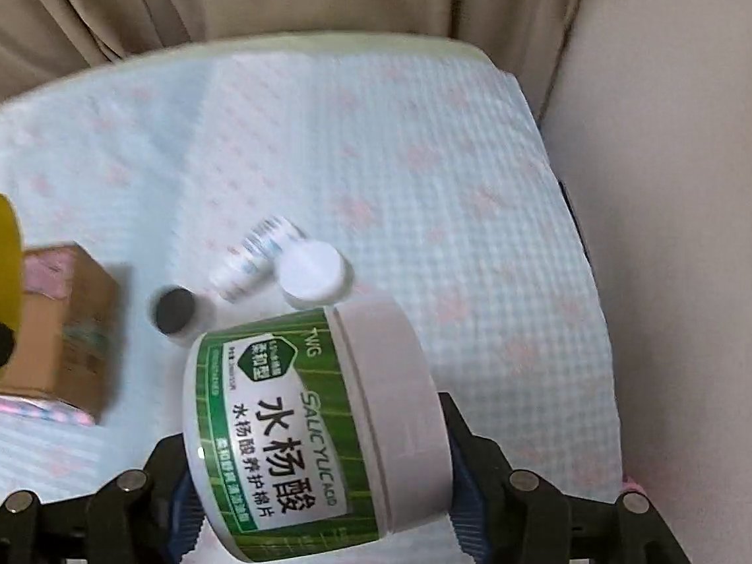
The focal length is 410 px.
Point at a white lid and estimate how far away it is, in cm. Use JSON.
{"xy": [313, 270], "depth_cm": 40.3}
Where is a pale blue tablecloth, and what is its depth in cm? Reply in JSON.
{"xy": [388, 163], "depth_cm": 49.9}
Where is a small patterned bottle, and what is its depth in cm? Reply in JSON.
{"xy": [253, 256], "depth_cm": 41.0}
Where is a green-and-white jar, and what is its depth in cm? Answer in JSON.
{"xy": [311, 434], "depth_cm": 7.6}
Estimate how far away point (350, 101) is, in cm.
55.1
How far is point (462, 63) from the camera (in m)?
0.59
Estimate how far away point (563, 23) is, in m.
0.51
